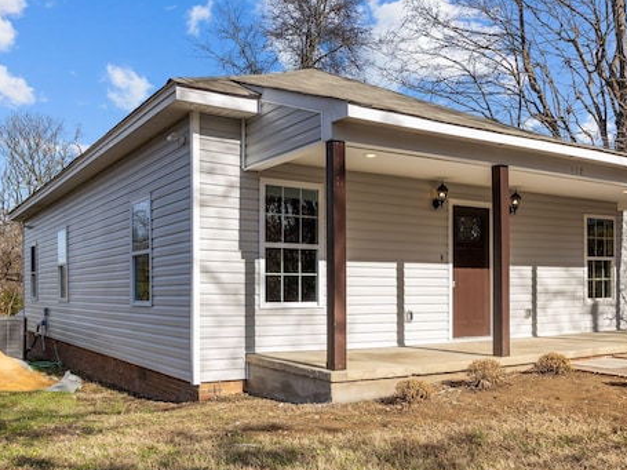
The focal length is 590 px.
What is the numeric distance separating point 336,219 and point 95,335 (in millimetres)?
6166

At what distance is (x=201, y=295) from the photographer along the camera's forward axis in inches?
256

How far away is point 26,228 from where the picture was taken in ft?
51.7

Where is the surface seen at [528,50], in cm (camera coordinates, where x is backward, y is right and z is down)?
(-1530, 550, -472)

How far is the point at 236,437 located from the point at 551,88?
544 inches

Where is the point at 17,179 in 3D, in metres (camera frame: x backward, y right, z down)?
(-28.41, -14.38, -2.67)

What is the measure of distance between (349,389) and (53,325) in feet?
31.0

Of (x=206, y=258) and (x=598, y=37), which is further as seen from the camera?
(x=598, y=37)

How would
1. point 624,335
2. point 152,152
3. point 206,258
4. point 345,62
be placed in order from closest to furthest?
point 206,258, point 152,152, point 624,335, point 345,62

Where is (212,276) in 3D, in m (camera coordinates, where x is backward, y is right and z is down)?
(-6.60, -1.14, 0.47)

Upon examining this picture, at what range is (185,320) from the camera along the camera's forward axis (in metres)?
6.65

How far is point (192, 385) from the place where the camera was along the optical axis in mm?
6501

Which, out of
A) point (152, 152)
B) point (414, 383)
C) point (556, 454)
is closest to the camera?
point (556, 454)

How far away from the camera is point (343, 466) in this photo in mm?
3739

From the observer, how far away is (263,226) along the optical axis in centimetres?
699

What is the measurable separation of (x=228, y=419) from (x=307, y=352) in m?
1.84

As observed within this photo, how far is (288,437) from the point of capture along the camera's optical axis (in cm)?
451

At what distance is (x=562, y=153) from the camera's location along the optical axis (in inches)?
291

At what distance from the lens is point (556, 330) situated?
9972 mm

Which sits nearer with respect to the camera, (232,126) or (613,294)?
(232,126)

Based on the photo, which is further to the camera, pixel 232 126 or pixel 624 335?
pixel 624 335

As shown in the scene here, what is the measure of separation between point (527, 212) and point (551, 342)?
2260 mm

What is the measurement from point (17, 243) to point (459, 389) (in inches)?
911
